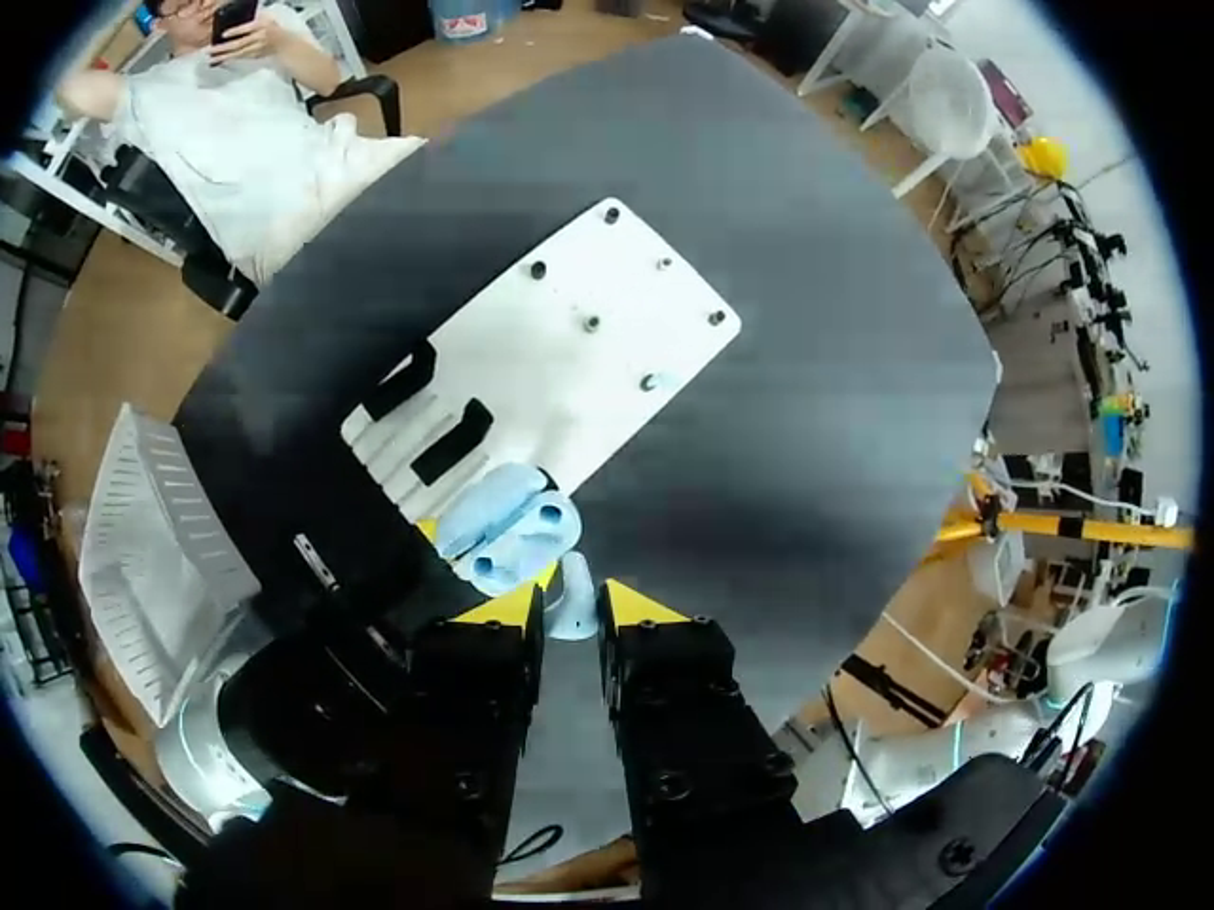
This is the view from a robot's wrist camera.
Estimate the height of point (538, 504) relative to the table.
approximately 146 millimeters
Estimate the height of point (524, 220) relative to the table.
approximately 0 millimeters
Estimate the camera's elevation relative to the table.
approximately 294 millimeters
